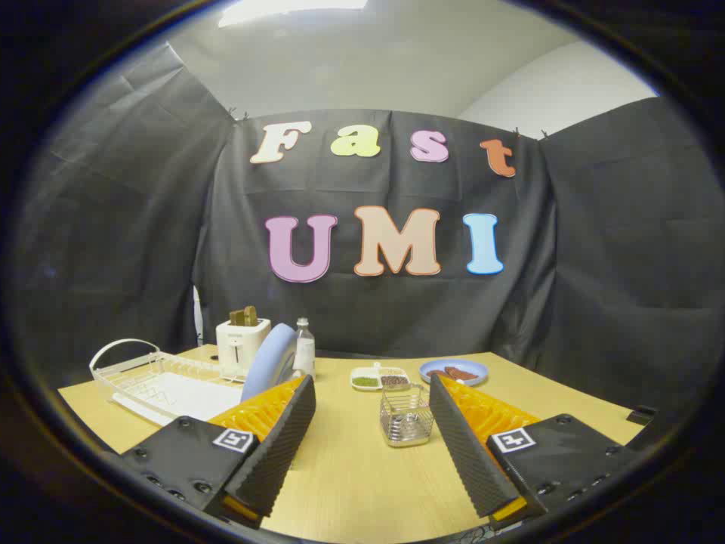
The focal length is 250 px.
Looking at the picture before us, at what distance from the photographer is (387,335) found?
1.013 m

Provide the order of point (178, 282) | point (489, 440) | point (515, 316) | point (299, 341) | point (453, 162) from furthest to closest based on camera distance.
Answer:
point (453, 162)
point (515, 316)
point (178, 282)
point (299, 341)
point (489, 440)

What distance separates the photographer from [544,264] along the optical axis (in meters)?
0.953

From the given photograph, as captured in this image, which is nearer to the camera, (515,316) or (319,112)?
(515,316)

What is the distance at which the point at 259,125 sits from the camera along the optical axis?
104.1 centimetres

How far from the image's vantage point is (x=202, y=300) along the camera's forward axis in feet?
3.118

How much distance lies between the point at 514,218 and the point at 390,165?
2.192 ft

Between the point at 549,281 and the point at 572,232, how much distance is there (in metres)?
0.308

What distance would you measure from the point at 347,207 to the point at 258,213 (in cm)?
39.6

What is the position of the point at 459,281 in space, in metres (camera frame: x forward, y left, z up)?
(1.016, -0.420, -0.045)

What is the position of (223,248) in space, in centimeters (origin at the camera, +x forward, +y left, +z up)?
(97.1, 62.0, 12.6)

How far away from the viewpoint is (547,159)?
3.216ft

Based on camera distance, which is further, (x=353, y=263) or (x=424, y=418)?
(x=353, y=263)

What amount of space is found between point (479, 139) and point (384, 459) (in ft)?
5.125

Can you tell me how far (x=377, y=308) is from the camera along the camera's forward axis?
1016 mm

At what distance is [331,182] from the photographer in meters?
1.038

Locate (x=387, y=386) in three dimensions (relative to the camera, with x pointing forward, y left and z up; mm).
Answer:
(535, -55, -316)

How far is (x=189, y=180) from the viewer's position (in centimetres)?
85.2

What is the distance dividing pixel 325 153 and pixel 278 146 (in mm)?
261

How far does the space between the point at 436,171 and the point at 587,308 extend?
101.1 cm

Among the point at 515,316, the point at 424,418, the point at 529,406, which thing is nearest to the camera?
the point at 424,418

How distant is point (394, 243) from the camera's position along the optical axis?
1030 millimetres

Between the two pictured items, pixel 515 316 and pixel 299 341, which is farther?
pixel 515 316
